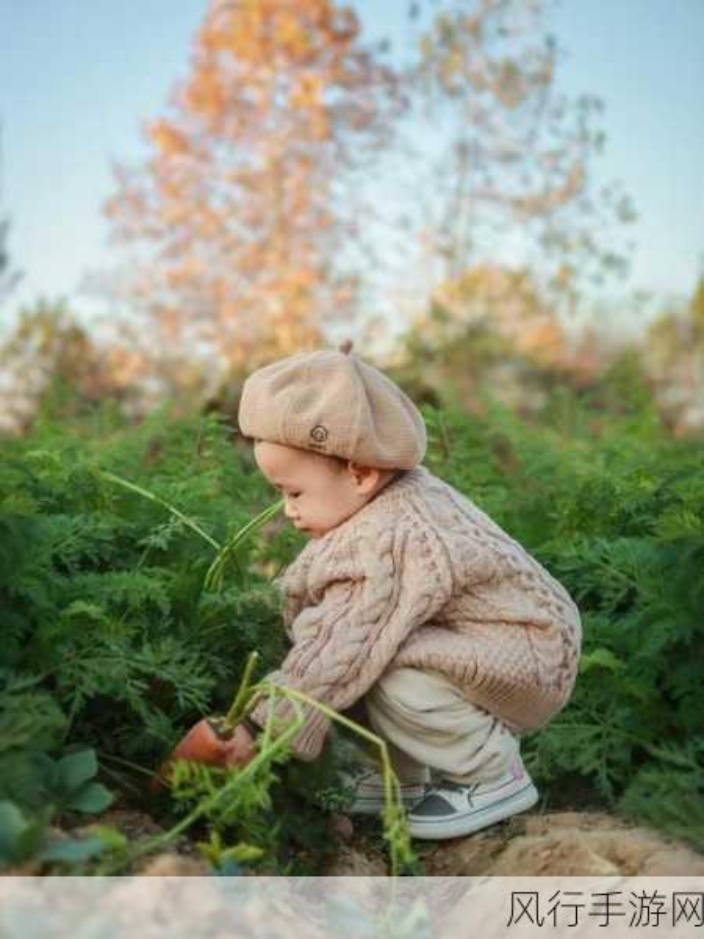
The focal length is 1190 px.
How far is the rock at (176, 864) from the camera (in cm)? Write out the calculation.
Opposite edges: (134, 873), (209, 871)
Actual size ≈ 14.4 cm
Size in the image = sqrt((209 - 134)^2 + (873 - 871)^2) = 75 px
Depth = focal length * actual size / size in the image = 1190 * 14.4 / 75 = 228.5 cm
